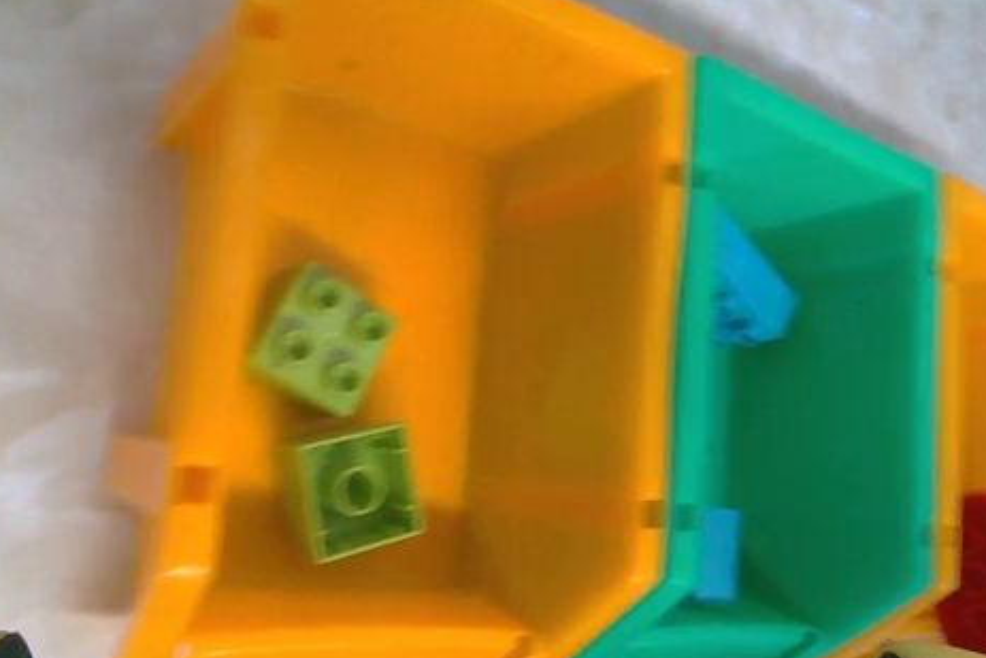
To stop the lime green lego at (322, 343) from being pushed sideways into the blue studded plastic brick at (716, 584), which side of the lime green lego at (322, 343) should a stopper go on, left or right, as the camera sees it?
Right.
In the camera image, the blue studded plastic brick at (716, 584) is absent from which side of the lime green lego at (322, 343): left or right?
Left.
